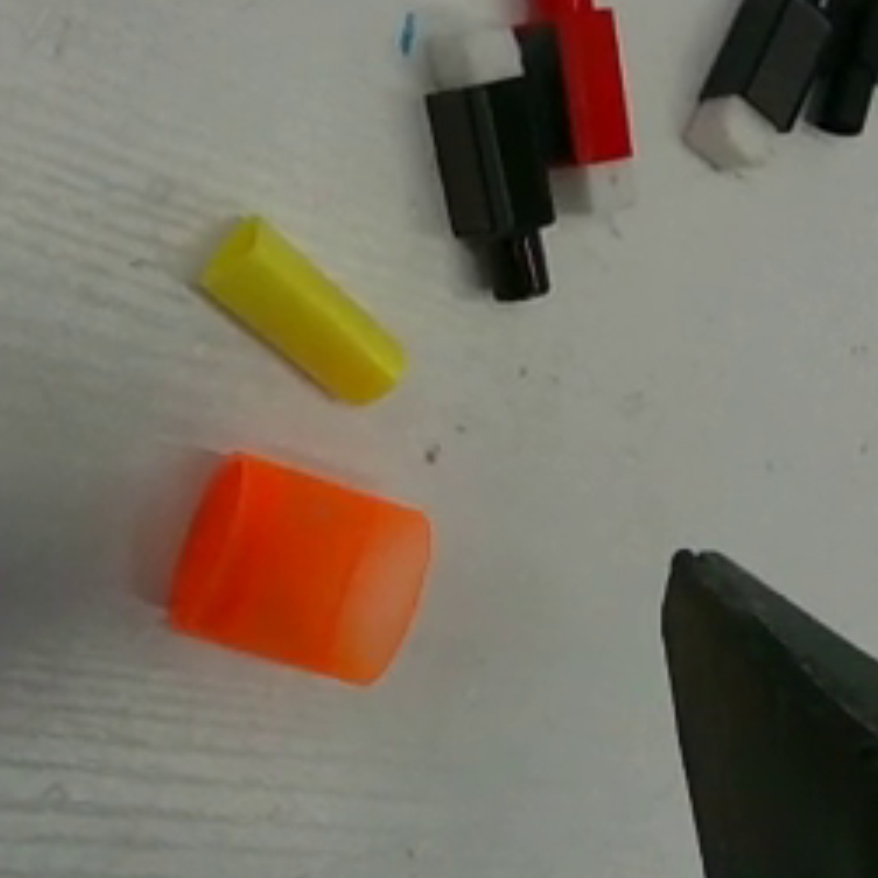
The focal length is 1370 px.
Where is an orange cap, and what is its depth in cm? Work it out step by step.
Position in the image: (299, 568)
Edges: (191, 534), (414, 608)
Size in the image = sqrt((414 - 191)^2 + (608 - 534)^2) = 235 px
True size ≈ 3.3 cm
Distance from the camera = focal length * true size / size in the image = 1370 * 3.3 / 235 = 19.2 cm
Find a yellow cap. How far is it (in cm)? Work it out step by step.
Position in the image: (260, 274)
Edges: (220, 244), (393, 387)
Size in the image = sqrt((393 - 220)^2 + (387 - 244)^2) = 224 px
True size ≈ 3.2 cm
Distance from the camera = focal length * true size / size in the image = 1370 * 3.2 / 224 = 19.6 cm
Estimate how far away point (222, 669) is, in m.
0.20
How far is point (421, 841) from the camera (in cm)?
21.3
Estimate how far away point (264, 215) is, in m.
0.19
